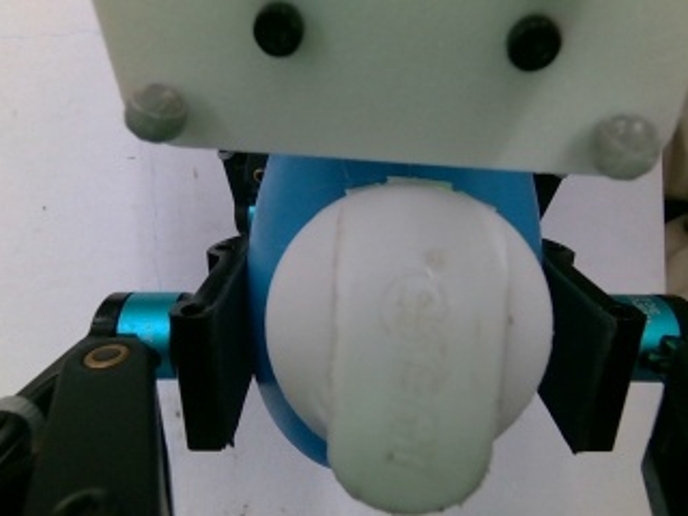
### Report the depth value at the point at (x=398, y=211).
I'd say 2.5 inches.

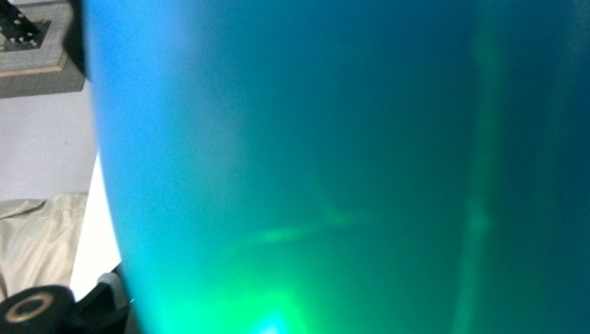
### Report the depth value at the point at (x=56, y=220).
I'd say 13.7 inches.

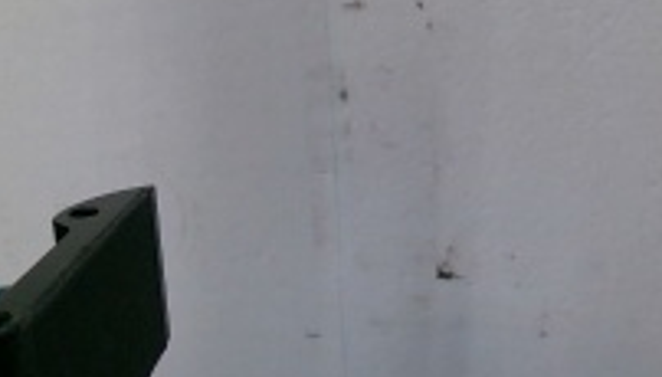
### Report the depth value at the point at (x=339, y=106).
I'd say 10.3 inches.

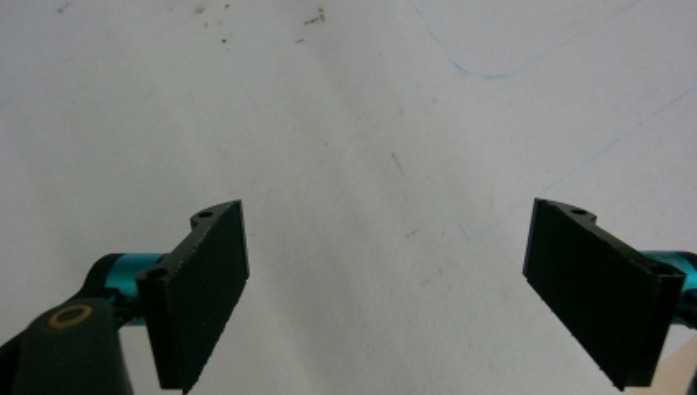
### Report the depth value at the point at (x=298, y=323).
I'd say 7.2 inches.

